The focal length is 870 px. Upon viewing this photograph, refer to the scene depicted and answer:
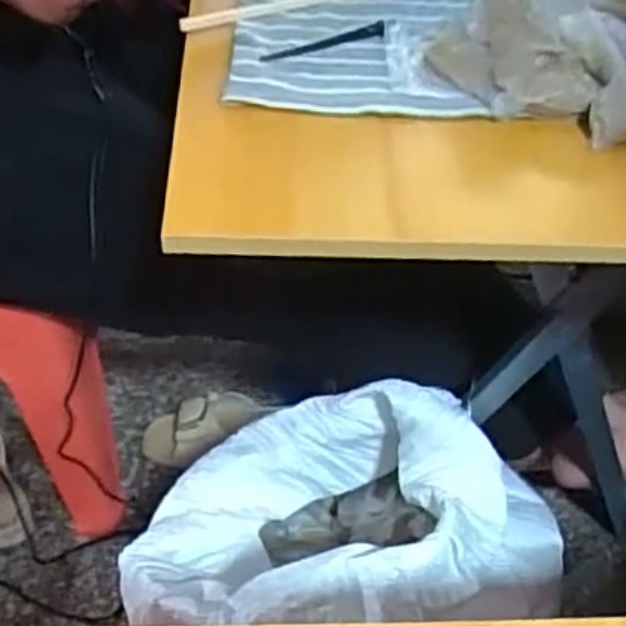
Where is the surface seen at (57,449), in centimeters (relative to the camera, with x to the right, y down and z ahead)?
(-24.7, 13.4, 84.5)

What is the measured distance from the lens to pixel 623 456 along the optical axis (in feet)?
3.256

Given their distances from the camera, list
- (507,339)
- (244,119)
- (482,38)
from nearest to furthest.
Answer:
(244,119)
(482,38)
(507,339)

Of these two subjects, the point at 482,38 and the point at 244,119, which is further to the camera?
the point at 482,38

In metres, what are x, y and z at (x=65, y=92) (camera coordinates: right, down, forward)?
(-0.194, -0.169, 0.730)

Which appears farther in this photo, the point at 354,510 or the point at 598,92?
the point at 354,510

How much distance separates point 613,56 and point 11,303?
19.36 inches

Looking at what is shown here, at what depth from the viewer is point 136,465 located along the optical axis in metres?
1.026

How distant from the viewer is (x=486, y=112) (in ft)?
1.964

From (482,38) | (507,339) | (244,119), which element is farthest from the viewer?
(507,339)

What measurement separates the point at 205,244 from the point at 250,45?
20.6 centimetres

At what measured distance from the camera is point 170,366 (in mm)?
1167

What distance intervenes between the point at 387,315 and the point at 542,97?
21.4cm

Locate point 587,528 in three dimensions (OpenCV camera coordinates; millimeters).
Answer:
(347, 272, 1059)

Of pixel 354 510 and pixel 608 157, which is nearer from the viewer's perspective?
pixel 608 157

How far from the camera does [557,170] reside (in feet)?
1.891

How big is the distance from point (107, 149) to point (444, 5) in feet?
0.927

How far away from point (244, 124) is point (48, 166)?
21.8 centimetres

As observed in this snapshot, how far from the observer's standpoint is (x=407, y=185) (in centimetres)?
56.2

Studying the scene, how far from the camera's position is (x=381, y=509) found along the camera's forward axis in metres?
0.748

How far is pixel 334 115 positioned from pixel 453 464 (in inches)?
10.57

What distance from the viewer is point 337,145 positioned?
22.53 inches

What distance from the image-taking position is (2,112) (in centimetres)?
71.0
